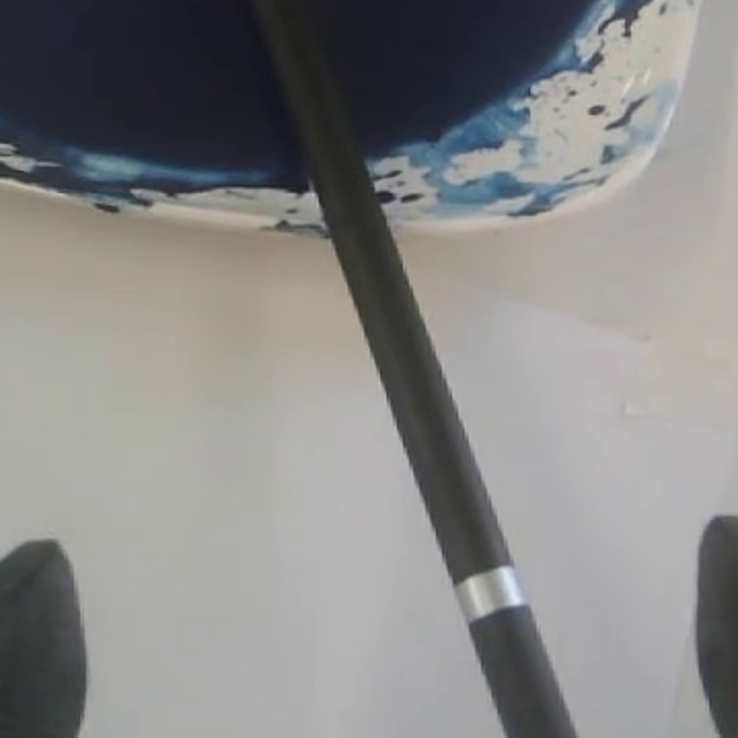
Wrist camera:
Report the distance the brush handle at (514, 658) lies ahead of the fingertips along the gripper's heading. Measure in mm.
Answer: 15 millimetres
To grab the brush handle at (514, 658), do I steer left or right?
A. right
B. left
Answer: A. right
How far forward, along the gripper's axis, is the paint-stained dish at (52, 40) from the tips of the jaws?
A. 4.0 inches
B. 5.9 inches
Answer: B. 5.9 inches
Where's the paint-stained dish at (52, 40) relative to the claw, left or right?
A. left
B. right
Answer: A. left
